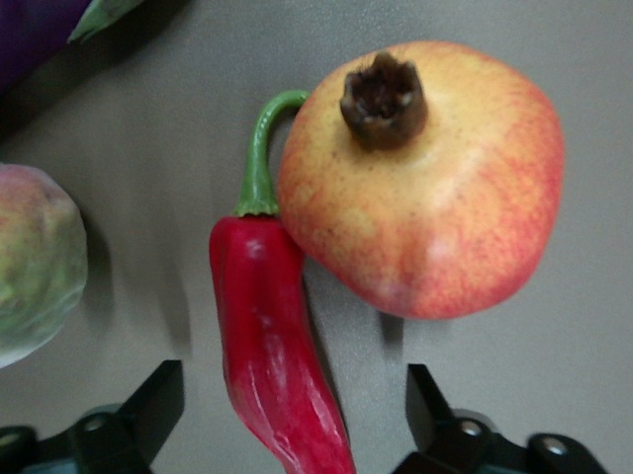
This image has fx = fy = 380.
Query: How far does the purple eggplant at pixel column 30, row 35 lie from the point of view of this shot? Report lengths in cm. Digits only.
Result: 12.0
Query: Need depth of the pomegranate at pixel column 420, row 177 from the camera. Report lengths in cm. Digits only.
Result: 8.4
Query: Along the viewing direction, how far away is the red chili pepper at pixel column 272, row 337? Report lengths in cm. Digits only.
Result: 12.4
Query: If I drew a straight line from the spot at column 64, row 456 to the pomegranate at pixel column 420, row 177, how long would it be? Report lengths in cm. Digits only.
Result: 11.4
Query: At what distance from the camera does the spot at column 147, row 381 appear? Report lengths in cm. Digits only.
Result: 13.0
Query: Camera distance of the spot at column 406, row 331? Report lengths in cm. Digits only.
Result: 15.9
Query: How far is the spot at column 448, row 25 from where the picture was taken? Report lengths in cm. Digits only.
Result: 13.8
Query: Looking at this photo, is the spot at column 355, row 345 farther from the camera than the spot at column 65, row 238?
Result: yes
